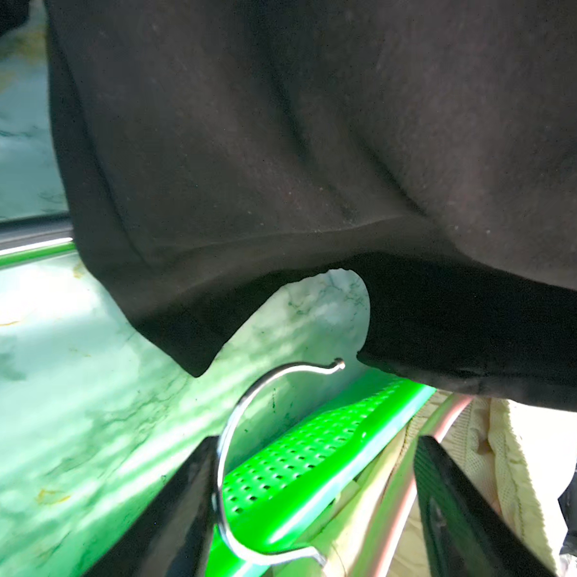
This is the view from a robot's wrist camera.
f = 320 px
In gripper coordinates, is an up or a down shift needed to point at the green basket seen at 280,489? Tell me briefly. Shift down.
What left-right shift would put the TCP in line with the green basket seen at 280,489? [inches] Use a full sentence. With respect to the gripper tips, the lateral displacement of the green basket seen at 280,489 is 0.5 in left.
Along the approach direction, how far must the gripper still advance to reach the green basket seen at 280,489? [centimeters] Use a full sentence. The forward distance from the fingertips along the gripper's axis to the green basket seen at 280,489 is 1.0 cm.
